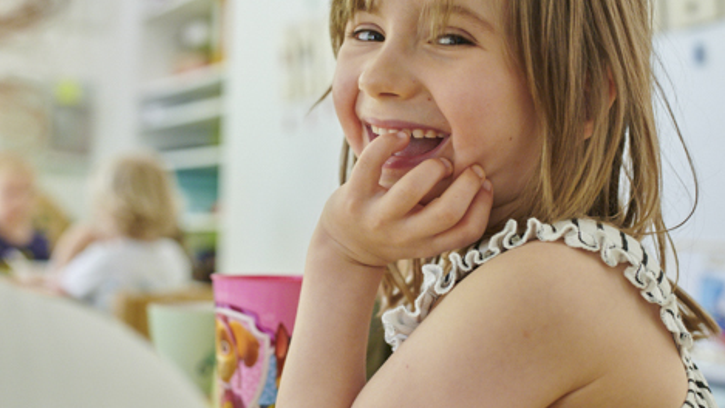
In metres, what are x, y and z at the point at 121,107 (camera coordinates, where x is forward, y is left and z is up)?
(4.48, 1.40, 0.56)

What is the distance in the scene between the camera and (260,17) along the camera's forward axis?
11.4ft

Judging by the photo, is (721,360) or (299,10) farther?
(299,10)

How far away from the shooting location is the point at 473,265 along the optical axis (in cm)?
54

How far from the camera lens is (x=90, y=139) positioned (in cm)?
453

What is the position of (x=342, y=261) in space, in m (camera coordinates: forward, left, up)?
(0.55, 0.01, -0.04)

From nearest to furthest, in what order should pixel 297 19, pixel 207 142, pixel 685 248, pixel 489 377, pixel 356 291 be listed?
pixel 489 377, pixel 356 291, pixel 685 248, pixel 297 19, pixel 207 142

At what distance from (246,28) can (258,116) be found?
16.6 inches

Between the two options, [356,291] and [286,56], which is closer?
[356,291]

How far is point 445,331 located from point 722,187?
1577 mm

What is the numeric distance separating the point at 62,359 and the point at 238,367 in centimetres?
39

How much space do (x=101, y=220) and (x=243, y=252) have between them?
3.01ft

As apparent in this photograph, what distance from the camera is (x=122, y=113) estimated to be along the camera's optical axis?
4.48 metres

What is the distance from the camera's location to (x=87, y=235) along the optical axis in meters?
3.03

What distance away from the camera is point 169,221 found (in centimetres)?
279

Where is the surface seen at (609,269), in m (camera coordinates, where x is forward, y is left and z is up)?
(0.50, -0.16, -0.04)

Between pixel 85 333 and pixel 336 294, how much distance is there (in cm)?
29

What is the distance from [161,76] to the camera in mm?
4556

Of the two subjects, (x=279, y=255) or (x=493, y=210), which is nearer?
(x=493, y=210)

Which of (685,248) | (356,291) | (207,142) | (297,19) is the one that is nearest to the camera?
(356,291)

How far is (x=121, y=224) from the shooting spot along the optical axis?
2.70 meters

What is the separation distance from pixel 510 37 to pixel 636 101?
0.37 feet

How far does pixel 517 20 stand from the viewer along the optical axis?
55 cm
